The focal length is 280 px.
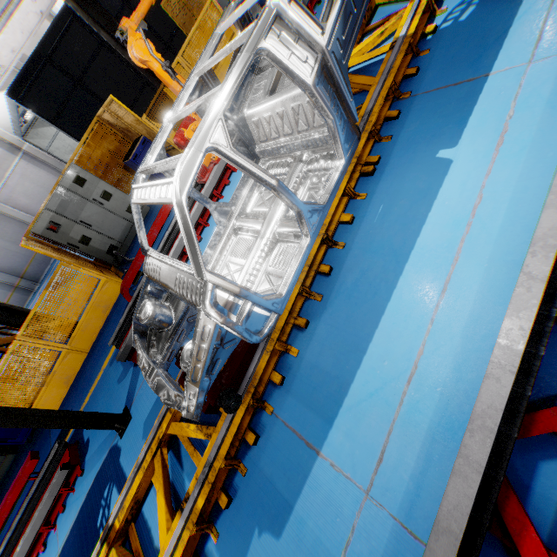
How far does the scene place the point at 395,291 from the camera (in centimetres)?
255

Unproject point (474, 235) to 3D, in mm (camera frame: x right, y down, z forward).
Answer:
(1623, -356, 2303)

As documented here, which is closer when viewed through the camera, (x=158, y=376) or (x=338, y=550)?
(x=338, y=550)

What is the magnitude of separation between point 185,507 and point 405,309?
9.62 feet

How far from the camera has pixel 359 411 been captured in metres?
2.35

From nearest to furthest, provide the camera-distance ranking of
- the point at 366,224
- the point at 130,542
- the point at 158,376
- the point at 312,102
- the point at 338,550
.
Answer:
the point at 338,550, the point at 312,102, the point at 158,376, the point at 366,224, the point at 130,542

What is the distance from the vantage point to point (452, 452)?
1.87 meters

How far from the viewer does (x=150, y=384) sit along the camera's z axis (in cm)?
283

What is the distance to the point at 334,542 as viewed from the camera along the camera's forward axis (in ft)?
6.90

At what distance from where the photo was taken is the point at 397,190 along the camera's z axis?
117 inches

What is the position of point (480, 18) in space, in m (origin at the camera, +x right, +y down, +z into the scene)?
(2.29, -2.94, 3.15)

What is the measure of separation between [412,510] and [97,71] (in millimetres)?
16132

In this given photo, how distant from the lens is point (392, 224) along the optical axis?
9.36 feet

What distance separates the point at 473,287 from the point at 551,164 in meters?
1.12

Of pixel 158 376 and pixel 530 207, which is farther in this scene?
pixel 158 376

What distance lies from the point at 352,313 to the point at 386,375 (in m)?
0.65

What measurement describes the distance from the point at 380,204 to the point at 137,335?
3302 millimetres

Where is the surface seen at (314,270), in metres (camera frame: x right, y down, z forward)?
(0.41, -0.09, 3.19)

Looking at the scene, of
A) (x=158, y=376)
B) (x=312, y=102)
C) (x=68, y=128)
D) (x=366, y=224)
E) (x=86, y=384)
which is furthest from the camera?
(x=68, y=128)

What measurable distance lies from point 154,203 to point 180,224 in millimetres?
539

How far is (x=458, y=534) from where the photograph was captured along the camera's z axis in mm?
1434

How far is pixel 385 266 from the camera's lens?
272cm
